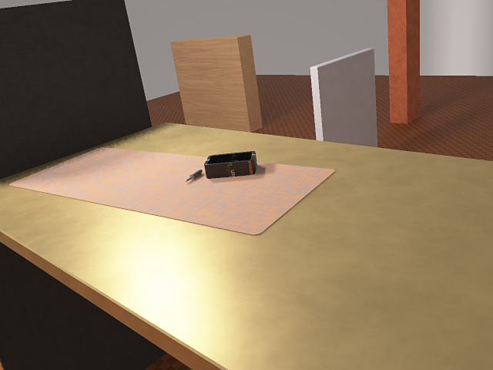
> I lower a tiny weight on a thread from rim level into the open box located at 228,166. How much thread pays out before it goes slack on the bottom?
Roughly 20 millimetres.
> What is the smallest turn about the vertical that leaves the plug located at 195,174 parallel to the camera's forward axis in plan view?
Roughly 32 degrees.
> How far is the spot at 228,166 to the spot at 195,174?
Roughly 64 millimetres.
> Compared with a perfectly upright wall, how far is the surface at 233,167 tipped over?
Roughly 0 degrees.
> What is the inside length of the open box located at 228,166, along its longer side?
Roughly 77 millimetres.
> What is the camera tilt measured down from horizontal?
Roughly 22 degrees.
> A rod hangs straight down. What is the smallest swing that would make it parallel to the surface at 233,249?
Roughly 90 degrees.
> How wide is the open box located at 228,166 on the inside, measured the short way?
Roughly 44 millimetres.
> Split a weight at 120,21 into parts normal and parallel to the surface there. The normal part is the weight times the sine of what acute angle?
Roughly 0 degrees.
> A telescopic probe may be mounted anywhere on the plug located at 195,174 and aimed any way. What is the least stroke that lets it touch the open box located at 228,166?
Roughly 11 millimetres.
